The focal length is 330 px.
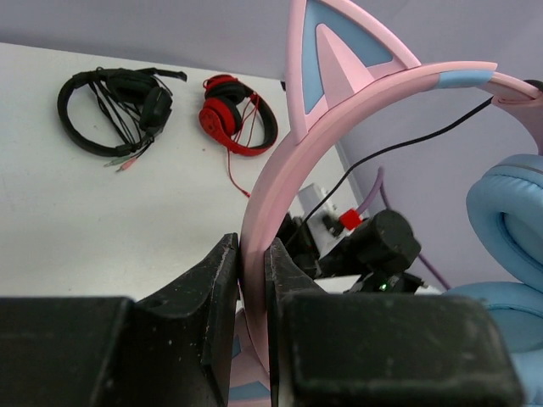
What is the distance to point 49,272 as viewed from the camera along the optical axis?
0.488 m

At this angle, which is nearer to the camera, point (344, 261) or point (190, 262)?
point (344, 261)

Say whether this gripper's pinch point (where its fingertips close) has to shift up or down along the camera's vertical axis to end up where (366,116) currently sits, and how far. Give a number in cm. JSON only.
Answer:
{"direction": "up", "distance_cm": 5.1}

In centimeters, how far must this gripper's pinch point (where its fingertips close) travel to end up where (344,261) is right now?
30.6

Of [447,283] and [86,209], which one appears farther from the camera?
[447,283]

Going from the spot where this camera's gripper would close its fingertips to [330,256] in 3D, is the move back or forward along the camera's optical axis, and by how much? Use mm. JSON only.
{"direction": "forward", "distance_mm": 273}

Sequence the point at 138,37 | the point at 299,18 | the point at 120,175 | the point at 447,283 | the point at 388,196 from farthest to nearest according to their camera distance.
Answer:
the point at 388,196, the point at 447,283, the point at 138,37, the point at 120,175, the point at 299,18

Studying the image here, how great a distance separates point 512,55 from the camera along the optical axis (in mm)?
619

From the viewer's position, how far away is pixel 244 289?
0.135 m

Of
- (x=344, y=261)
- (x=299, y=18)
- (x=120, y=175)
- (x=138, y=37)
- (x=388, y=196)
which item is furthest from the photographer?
(x=388, y=196)

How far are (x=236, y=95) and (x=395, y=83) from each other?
2.072ft

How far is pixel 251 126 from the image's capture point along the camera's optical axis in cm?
78.7

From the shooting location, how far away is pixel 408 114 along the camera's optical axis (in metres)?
0.805

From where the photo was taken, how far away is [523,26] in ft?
1.975

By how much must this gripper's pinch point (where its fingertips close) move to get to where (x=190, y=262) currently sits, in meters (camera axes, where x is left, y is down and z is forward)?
(0.129, 0.083, 0.449)

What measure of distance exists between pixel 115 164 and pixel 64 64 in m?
0.223

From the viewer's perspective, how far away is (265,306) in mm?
135

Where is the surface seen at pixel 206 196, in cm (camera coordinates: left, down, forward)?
(11.6, -2.1, 66.4)

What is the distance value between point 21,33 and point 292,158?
69.9 centimetres

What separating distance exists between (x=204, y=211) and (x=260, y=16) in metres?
0.425

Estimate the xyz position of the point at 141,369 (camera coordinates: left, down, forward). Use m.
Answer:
(0.017, 0.022, 0.045)

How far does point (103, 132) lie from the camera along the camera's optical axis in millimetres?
607

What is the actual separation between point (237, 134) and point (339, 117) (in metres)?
0.656

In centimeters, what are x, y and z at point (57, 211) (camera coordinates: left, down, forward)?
(32.9, 0.8, 52.3)

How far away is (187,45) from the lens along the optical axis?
71.3cm

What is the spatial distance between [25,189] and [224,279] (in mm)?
552

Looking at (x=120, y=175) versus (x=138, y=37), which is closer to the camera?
(x=120, y=175)
